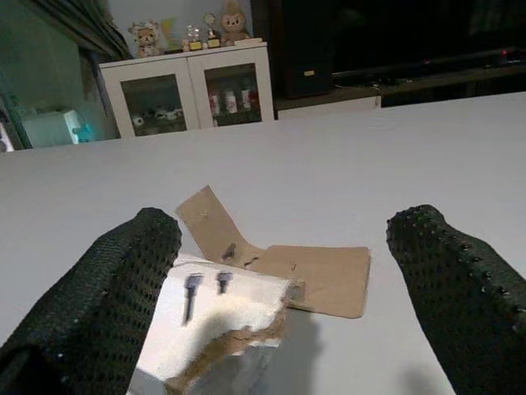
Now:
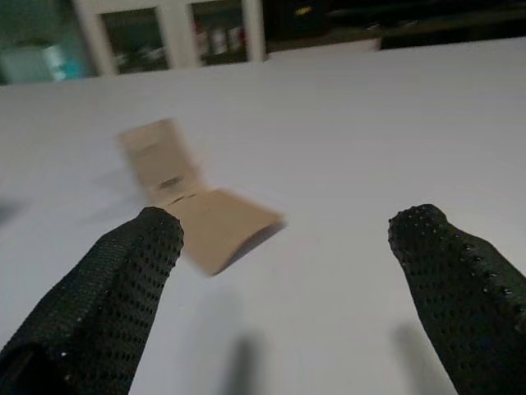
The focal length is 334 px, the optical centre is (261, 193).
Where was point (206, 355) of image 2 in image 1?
out of view
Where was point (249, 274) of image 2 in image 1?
[345, 345]
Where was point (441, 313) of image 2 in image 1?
on the gripper
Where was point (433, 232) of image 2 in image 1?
on the gripper
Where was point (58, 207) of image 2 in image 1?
hidden
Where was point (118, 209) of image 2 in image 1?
hidden
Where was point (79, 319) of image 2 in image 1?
on the gripper
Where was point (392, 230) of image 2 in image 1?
on the gripper
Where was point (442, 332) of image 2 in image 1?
on the gripper
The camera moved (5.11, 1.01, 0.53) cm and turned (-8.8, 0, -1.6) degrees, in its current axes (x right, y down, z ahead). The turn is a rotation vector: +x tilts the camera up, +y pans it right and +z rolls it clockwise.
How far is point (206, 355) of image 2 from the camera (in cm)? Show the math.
In image 1: out of view, so can't triangulate
Depth by eye: about 14.8 cm
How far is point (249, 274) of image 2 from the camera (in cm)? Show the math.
In image 1: (345, 345)
Lens distortion: small
Without the rotation = (345, 345) rotated by (8.8, 0, 1.6) degrees = (337, 289)
Disparity in x = 337 - 249 = 88 px
Pixels from centre = 337 - 261 = 76 px
Depth = (focal length * move right - pixels from centre * move ahead) / disparity = (334 * 5.11 - 76 * 0.53) / 88 = (1706.74 - 40.28) / 88 = 1666.46 / 88 = 18.9 cm
